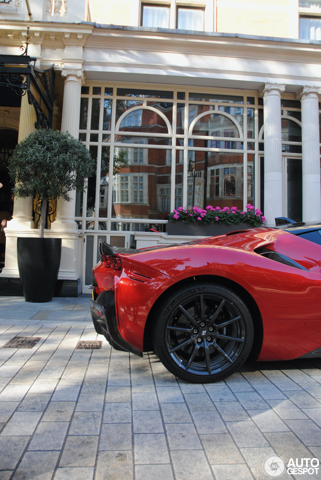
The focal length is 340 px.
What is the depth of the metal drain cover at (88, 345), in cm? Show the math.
Opposite edges: (77, 344), (101, 345)
True size ≈ 26.2 cm
Apparent size = √((101 − 77)² + (345 − 344)²) = 24 px
Distance from the camera = focal length × true size ÷ apparent size = 340 × 26.2 ÷ 24 = 371.2 cm
